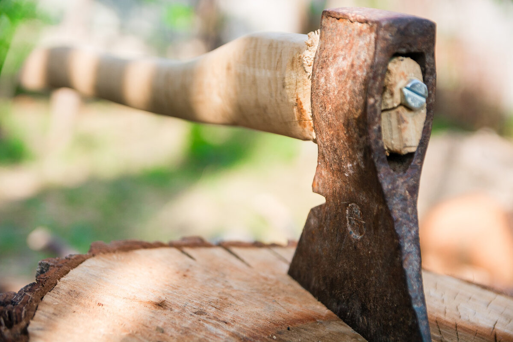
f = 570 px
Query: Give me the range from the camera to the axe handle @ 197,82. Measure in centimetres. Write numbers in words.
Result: Thirty-six centimetres
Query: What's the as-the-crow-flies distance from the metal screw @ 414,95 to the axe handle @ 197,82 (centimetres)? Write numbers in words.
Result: Fifteen centimetres
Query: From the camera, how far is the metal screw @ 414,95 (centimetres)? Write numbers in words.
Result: Twenty-six centimetres
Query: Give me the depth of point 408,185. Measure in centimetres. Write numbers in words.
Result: Twenty-seven centimetres
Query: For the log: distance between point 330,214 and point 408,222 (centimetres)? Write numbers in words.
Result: Four centimetres
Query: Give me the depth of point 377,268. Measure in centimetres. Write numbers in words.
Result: Twenty-seven centimetres
